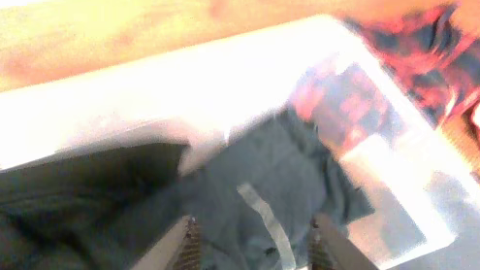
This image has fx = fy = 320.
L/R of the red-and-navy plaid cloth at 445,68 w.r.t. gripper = right
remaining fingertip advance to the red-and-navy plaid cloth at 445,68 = 0.330 metres
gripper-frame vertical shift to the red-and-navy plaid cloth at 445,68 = down by 0.049 metres
